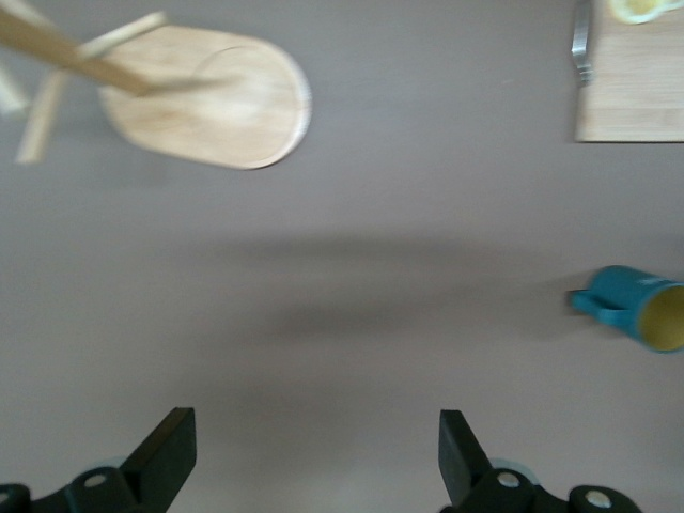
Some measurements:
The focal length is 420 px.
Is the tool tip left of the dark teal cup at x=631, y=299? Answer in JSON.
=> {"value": true}
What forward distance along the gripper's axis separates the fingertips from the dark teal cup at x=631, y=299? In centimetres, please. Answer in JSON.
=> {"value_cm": 28.7}
